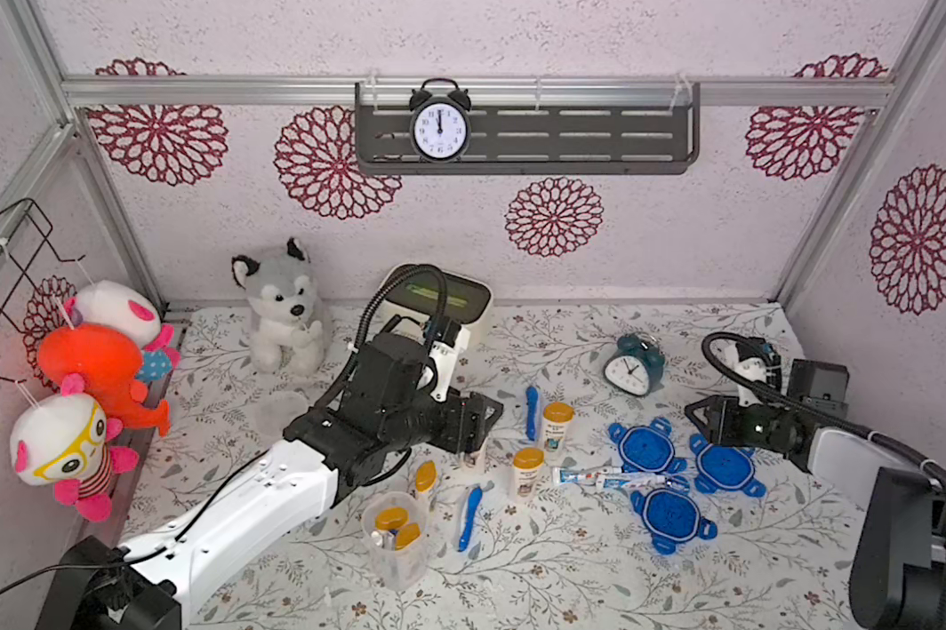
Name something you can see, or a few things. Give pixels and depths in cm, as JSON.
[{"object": "white pink plush", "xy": [106, 303], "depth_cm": 95.7}, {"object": "green teal alarm clock", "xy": [636, 367], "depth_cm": 107.0}, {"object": "orange red plush toy", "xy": [104, 356], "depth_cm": 90.7}, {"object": "white plush with glasses", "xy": [62, 438], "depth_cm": 81.7}, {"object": "grey husky plush toy", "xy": [288, 322], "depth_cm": 101.7}]
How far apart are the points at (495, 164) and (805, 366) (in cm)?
49.1
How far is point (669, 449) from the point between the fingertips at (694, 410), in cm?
8.7
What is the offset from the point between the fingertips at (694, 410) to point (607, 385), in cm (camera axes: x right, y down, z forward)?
-9.5, -3.4, 13.4
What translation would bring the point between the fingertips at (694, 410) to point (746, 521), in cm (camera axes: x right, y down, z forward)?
6.9, 15.9, -1.5
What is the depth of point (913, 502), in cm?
50.7
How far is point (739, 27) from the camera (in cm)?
89.7
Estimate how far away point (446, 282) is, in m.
1.181
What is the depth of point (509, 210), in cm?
113.7
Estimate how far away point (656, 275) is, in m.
1.252
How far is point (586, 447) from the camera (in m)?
1.046
